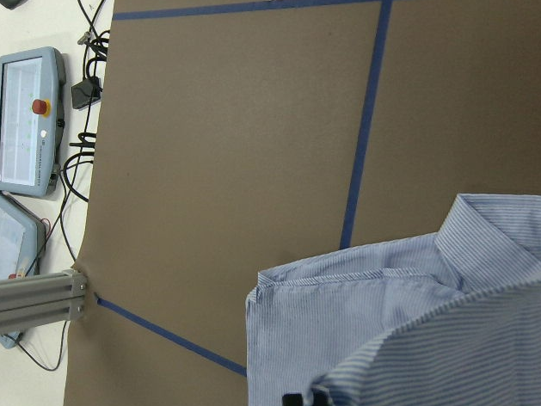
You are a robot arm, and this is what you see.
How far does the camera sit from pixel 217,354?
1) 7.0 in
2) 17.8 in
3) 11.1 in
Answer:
2
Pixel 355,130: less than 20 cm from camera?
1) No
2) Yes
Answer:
1
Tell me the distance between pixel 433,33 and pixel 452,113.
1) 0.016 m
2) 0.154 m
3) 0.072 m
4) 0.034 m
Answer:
3
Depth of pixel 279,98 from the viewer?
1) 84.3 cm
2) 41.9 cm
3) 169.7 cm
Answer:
2
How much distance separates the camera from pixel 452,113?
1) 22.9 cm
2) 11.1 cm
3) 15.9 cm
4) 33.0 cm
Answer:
4
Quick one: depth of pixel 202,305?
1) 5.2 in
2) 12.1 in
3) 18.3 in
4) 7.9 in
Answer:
3
